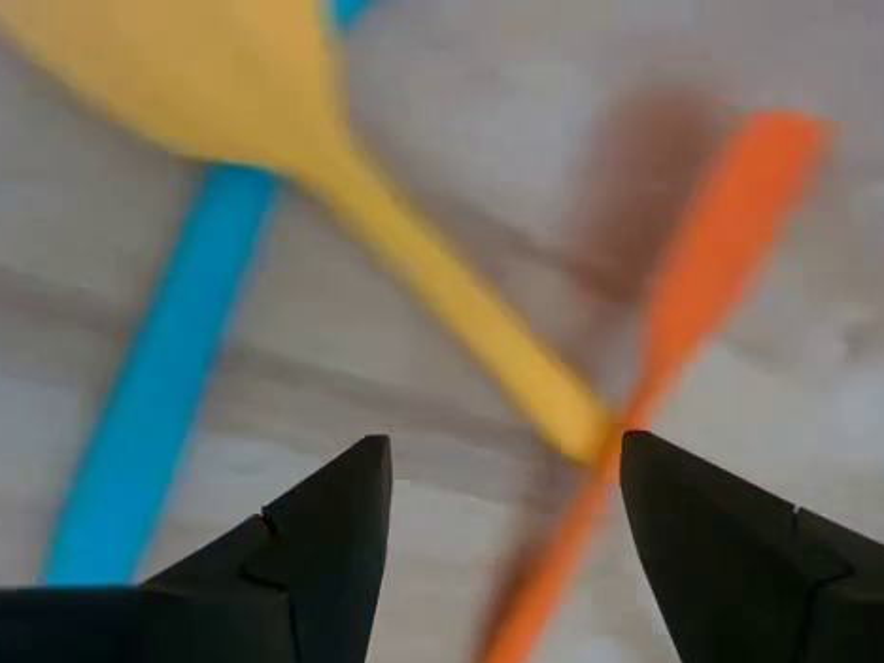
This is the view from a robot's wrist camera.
[request] Does the hand's line of travel pass the yellow handle @ (563, 408) at a distance of 0.04 m or less? True or false?
[reply] True
[request] Determine if the end effector, advanced 0.076 m along its pointing direction, would still be short of the yellow handle @ (563, 408). True or false?
[reply] False
